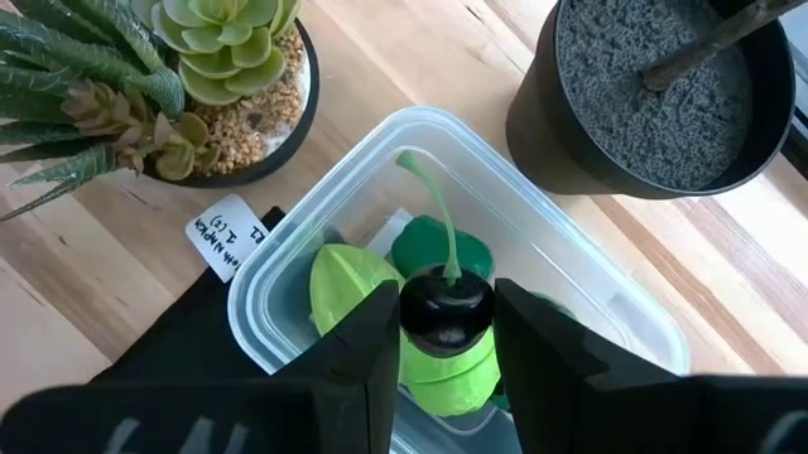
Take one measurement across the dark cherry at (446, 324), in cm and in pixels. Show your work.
True size: about 1.9 cm
Opposite edges: (446, 280), (446, 357)
Size in the image = 357 - 280 = 77 px
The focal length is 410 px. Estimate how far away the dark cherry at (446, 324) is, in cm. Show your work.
Distance from the camera = focal length * true size / size in the image = 410 * 1.9 / 77 = 10.1 cm
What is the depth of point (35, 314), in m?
0.210
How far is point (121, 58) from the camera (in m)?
0.143
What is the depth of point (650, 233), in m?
0.280
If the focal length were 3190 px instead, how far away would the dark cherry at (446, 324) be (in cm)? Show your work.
Distance from the camera = focal length * true size / size in the image = 3190 * 1.9 / 77 = 78.7 cm
